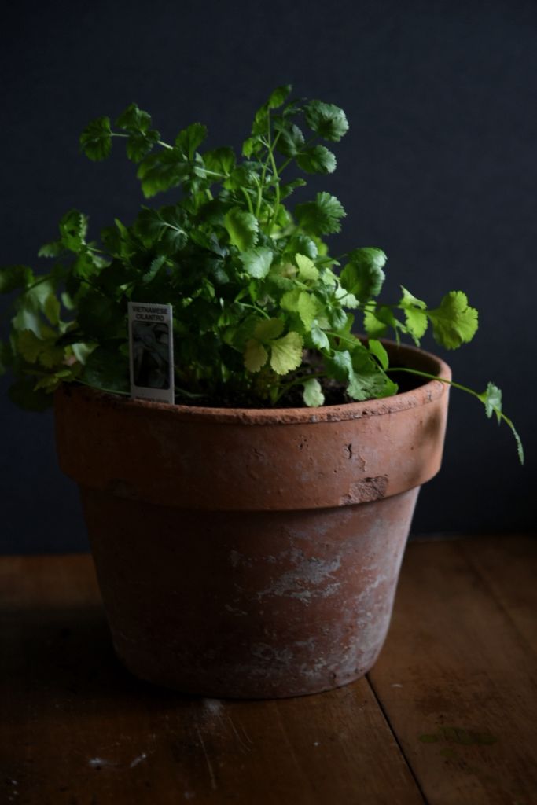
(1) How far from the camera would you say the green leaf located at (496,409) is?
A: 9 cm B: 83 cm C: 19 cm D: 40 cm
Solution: B
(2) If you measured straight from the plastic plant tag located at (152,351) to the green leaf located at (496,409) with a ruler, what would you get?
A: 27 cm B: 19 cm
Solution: B
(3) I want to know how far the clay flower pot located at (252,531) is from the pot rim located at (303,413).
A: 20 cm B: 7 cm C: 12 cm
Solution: B
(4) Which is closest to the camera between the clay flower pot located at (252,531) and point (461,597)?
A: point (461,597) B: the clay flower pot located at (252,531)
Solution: B
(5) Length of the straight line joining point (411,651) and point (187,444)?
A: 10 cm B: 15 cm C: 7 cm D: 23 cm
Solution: D
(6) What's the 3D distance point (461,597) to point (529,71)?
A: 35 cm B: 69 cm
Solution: A
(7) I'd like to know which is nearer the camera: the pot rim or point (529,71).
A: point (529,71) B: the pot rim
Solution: B
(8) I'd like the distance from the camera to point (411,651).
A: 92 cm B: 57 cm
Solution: A
